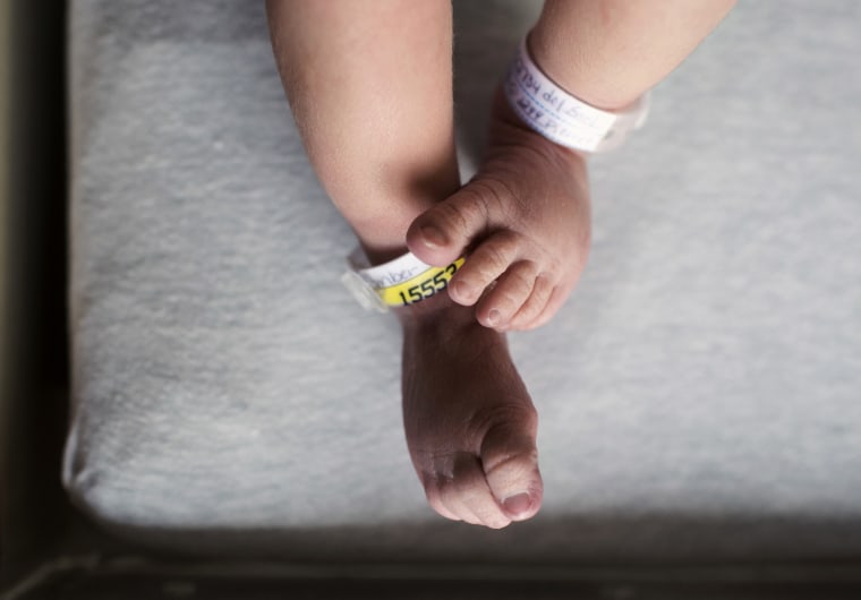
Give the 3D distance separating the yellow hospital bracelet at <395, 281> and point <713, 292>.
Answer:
~10.4cm
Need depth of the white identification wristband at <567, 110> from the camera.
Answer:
~32.8cm
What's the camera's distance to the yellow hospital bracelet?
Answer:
~32.3cm
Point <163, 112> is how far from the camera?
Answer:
~36.3cm
